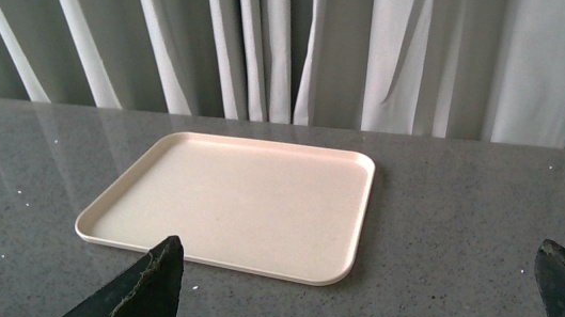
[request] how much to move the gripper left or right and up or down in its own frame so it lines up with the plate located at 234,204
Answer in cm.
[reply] left by 11.5 cm, down by 22.8 cm
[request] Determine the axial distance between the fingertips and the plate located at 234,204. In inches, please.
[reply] ~12.8 in
